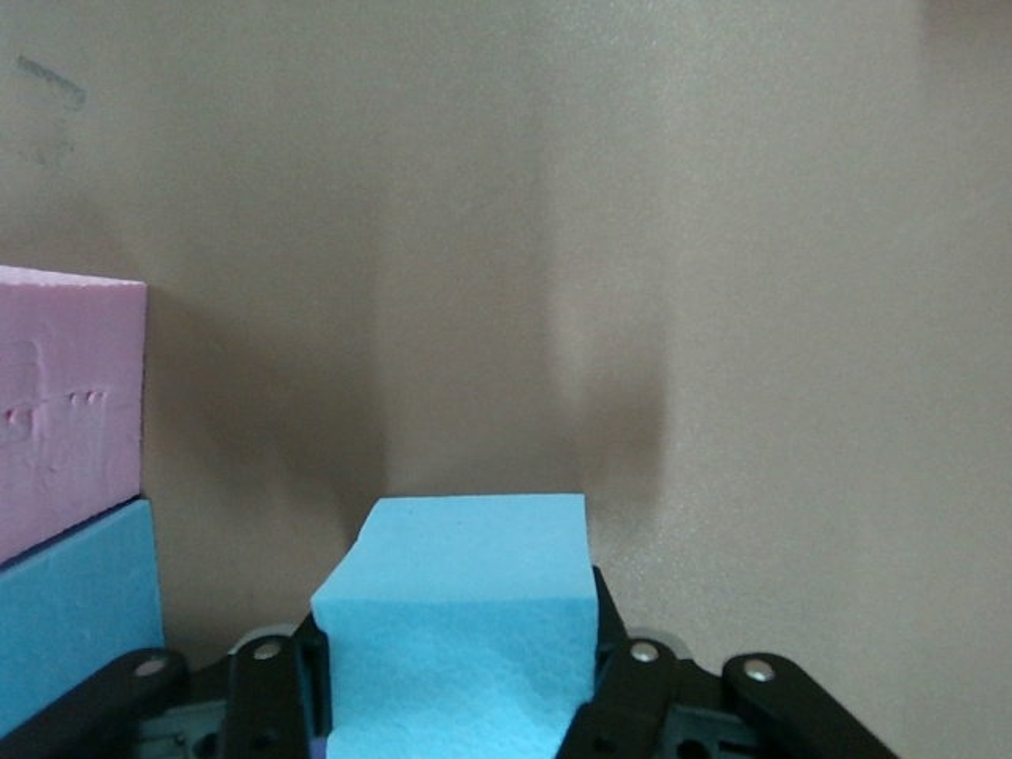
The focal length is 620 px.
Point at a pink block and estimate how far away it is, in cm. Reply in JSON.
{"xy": [71, 331], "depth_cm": 14.6}
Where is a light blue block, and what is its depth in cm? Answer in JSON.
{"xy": [79, 601], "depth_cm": 15.4}
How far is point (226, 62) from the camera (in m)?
0.161
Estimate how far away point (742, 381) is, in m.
0.165
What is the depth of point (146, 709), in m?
0.100
